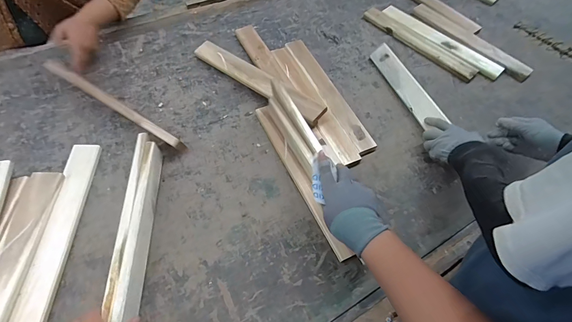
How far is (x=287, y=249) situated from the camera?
1.809 ft

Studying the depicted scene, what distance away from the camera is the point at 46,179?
551 mm

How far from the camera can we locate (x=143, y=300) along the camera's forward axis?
1.603 ft

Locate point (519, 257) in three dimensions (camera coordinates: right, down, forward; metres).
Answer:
(0.196, 0.081, 0.262)

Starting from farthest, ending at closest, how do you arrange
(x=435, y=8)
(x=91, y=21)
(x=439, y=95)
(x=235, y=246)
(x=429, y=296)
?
(x=435, y=8) > (x=439, y=95) > (x=91, y=21) > (x=235, y=246) > (x=429, y=296)

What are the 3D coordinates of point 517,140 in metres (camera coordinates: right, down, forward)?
(0.483, -0.044, 0.654)

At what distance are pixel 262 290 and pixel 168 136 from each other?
0.33 metres

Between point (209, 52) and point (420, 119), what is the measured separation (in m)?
0.53

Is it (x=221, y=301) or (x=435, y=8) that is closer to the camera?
(x=221, y=301)

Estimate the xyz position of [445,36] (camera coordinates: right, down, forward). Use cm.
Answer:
(47.1, -36.9, 92.5)

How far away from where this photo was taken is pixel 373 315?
496 mm

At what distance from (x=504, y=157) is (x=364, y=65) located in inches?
15.67

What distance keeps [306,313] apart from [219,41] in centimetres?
69.1

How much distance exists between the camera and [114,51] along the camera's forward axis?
77.8 cm

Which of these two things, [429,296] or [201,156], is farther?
[201,156]

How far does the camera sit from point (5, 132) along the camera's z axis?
0.63 metres

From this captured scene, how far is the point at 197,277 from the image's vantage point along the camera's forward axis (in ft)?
1.69

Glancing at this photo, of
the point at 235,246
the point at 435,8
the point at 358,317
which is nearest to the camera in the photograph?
the point at 358,317

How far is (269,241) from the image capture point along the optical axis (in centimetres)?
55.7

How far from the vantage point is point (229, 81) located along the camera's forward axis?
2.483ft

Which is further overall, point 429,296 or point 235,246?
point 235,246

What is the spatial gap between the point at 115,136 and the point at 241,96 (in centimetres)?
28.6

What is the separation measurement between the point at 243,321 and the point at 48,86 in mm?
670
